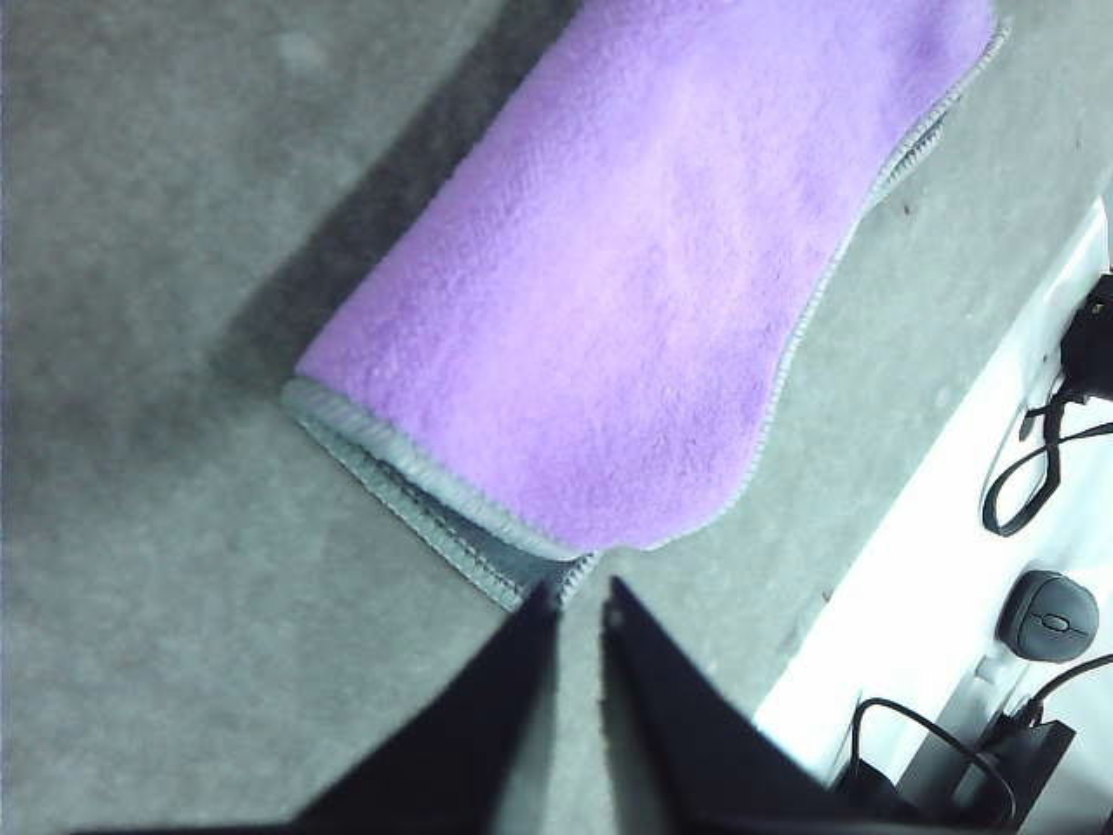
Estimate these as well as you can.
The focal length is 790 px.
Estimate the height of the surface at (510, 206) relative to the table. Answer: 22 millimetres
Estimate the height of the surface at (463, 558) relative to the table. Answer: 0 millimetres
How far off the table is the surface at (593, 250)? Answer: 17 millimetres
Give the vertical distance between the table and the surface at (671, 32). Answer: 18 millimetres
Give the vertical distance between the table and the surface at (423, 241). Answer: 20 millimetres
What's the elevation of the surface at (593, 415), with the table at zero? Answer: 19 millimetres
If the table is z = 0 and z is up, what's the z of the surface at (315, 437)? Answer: 0 millimetres
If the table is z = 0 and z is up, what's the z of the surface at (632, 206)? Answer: 15 millimetres
